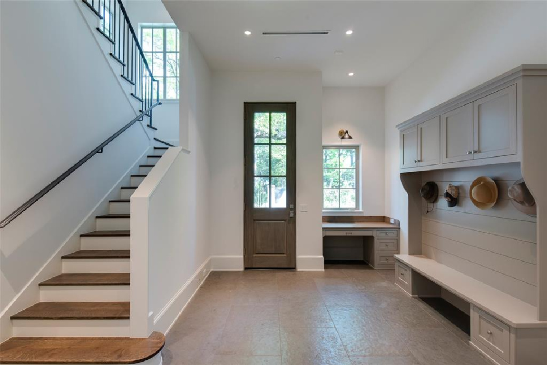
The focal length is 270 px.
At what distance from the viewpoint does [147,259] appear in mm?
2059

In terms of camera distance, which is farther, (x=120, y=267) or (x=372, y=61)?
(x=372, y=61)

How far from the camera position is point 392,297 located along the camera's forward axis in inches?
128

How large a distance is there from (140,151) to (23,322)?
2.58 meters

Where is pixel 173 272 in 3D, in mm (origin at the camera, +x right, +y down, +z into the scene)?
(-1018, 919, 2705)

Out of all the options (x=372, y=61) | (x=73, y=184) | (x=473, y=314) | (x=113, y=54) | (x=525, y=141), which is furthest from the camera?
(x=372, y=61)

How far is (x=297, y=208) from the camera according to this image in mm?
4328

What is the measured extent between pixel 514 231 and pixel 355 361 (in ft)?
5.71

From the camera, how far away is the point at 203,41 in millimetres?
3457

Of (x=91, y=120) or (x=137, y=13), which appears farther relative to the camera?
(x=137, y=13)

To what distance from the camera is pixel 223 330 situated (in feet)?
8.29

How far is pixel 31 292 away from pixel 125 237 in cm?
80

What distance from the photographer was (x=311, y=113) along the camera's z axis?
435cm

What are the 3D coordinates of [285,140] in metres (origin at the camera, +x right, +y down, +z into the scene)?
(0.19, -0.69, 4.36)

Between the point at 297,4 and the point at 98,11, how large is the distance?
2.34 m

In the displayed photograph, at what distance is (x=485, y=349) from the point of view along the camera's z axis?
2129 mm

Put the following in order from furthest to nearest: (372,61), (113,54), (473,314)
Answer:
(372,61), (113,54), (473,314)

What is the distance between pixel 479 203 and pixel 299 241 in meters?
2.46

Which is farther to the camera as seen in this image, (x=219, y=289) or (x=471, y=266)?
(x=219, y=289)

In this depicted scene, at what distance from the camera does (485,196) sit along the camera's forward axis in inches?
97.3

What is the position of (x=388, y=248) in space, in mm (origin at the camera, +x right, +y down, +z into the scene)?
(1911, 1087, 4406)

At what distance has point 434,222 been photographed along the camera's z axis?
11.2 ft

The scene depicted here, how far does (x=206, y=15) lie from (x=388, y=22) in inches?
80.8
